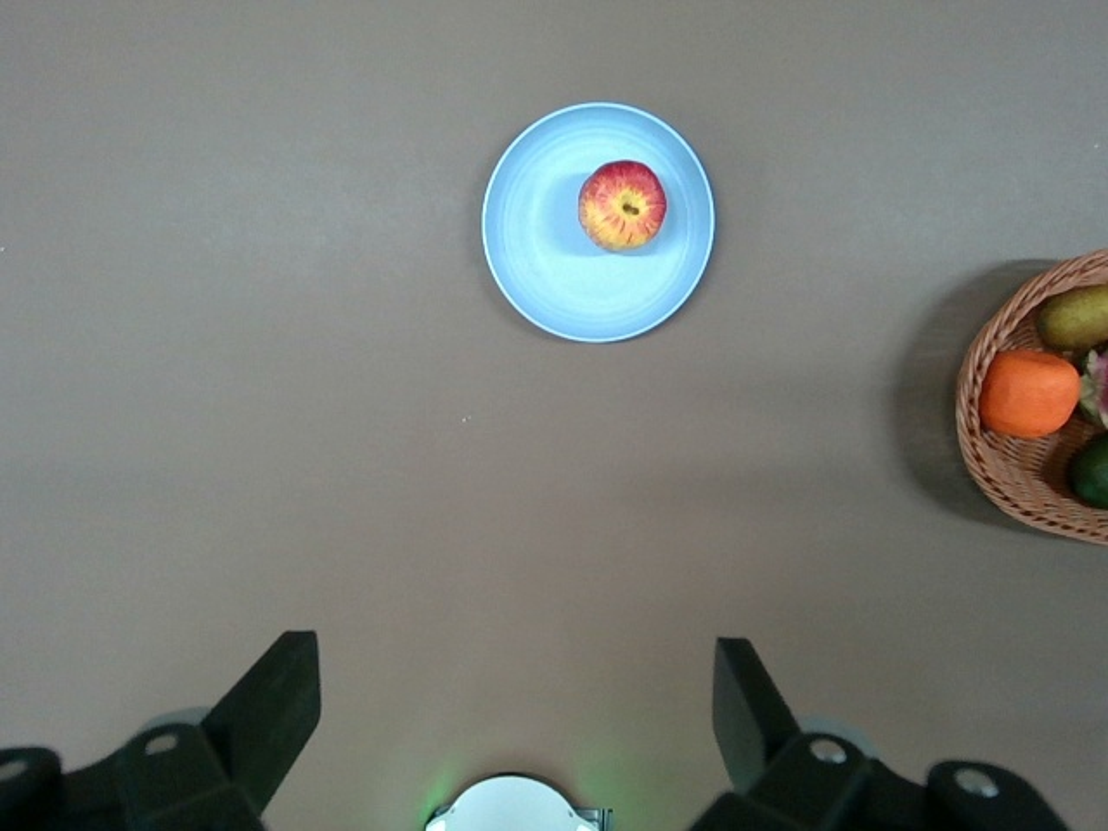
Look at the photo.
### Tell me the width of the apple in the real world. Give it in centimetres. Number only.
7

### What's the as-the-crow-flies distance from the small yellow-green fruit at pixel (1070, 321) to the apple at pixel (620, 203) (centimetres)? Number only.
38

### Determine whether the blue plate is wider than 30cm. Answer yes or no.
No.

